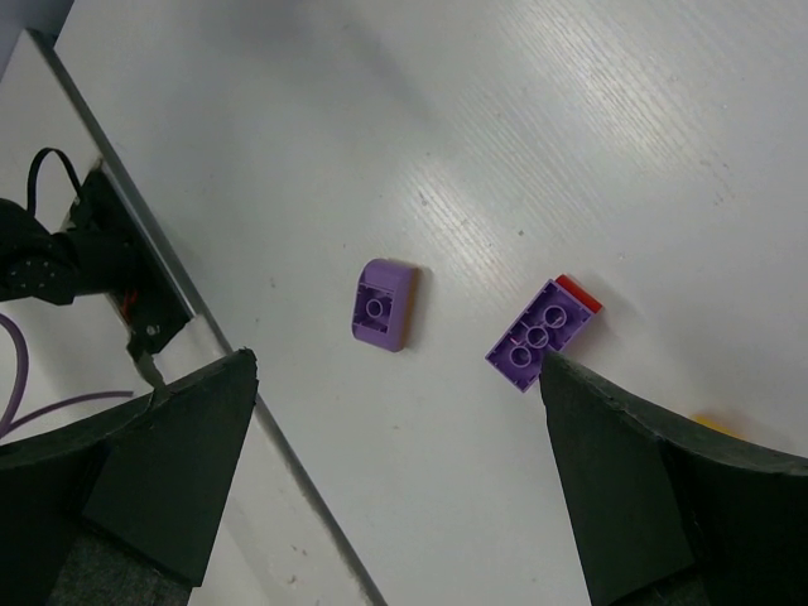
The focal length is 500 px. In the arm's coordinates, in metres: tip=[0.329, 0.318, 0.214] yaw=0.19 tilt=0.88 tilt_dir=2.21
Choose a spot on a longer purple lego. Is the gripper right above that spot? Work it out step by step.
Longer purple lego: at (542, 333)
Where the gripper would land: (532, 307)
Error right in the image: about 0.005 m
Error up in the image: about -0.015 m
Image right, in the arm's axes = (cos(yaw), sin(yaw)) = (cos(0.19), sin(0.19)) = (0.982, 0.189)
Image up, in the arm's axes = (-sin(yaw), cos(yaw)) = (-0.189, 0.982)
Move = error right * image right + error up * image up = 0.005 * (0.982, 0.189) + (-0.015) * (-0.189, 0.982) = (0.008, -0.014) m
Goal = tip + move = (0.329, 0.318) + (0.008, -0.014) = (0.337, 0.304) m
Length of the move = sqrt(0.008^2 + (-0.014)^2) = 0.016 m
Lined up (within 0.02 m)? 0.016 < 0.02, so yes
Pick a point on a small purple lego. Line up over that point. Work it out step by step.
Small purple lego: at (381, 304)
Where the gripper would land: (532, 307)
Error right in the image: about -0.109 m
Error up in the image: about -0.006 m
Image right, in the arm's axes = (cos(yaw), sin(yaw)) = (cos(0.19), sin(0.19)) = (0.982, 0.189)
Image up, in the arm's axes = (-sin(yaw), cos(yaw)) = (-0.189, 0.982)
Move = error right * image right + error up * image up = -0.109 * (0.982, 0.189) + (-0.006) * (-0.189, 0.982) = (-0.106, -0.026) m
Goal = tip + move = (0.329, 0.318) + (-0.106, -0.026) = (0.223, 0.292) m
Length of the move = sqrt((-0.106)^2 + (-0.026)^2) = 0.109 m
Lined up to begin with (within 0.02 m)? 0.109 >= 0.02, so no
